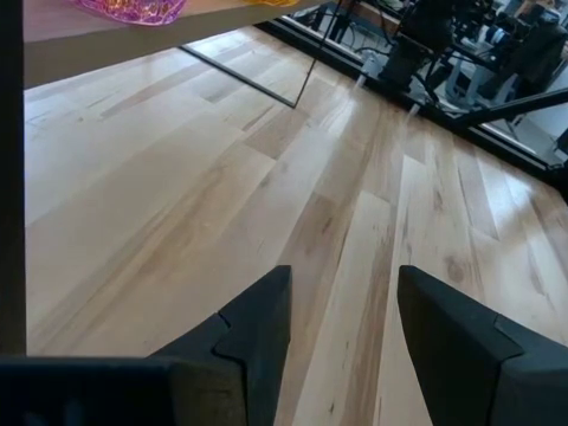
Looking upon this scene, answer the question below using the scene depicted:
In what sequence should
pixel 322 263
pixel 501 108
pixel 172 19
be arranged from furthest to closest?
pixel 501 108, pixel 322 263, pixel 172 19

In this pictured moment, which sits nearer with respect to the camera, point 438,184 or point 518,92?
point 438,184

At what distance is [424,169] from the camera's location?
49.5 cm

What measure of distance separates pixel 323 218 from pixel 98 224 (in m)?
0.172

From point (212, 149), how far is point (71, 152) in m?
0.110

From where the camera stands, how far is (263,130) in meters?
0.411

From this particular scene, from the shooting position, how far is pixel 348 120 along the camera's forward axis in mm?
526

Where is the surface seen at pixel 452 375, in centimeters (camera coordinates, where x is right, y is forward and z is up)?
(3.3, 7.2, -3.2)

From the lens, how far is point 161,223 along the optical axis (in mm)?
263

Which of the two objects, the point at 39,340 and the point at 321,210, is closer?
the point at 39,340

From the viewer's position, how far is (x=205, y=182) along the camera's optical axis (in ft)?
1.019

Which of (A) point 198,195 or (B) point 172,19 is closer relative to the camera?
(B) point 172,19

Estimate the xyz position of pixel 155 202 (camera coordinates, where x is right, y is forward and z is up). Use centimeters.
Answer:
(-8.8, 27.4, 0.7)

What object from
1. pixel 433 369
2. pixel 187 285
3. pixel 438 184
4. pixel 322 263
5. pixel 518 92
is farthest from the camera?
pixel 518 92

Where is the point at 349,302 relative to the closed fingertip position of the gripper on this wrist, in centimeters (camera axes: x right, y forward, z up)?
(2.8, 16.1, -4.3)

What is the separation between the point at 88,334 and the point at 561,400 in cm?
19.9

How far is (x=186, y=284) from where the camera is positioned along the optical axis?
23.3 cm

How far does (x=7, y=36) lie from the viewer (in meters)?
0.082

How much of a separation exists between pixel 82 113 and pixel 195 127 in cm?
9.2

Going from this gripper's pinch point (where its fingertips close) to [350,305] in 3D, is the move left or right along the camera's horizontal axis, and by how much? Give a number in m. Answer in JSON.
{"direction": "right", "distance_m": 0.028}

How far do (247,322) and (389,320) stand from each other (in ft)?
0.729

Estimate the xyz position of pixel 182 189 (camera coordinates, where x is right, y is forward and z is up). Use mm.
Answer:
(-75, 295, 17)

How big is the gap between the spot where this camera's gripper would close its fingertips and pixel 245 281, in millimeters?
151

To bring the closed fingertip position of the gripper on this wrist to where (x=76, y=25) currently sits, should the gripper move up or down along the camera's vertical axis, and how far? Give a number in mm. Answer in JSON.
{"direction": "up", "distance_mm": 68}

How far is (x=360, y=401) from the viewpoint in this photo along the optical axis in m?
0.214

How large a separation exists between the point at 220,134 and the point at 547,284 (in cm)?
38.0

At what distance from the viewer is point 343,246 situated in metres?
0.314
